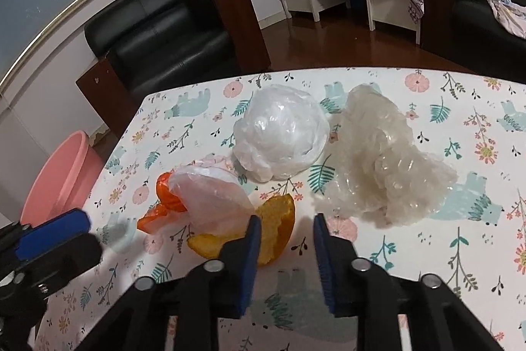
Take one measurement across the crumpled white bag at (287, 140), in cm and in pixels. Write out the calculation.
True span ≈ 5.0 cm
Edges: (244, 114), (317, 159)
Span in pixels = √((317 − 244)² + (159 − 114)²) = 86 px
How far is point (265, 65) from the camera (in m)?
1.218
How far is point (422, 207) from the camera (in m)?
0.090
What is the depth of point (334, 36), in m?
1.392
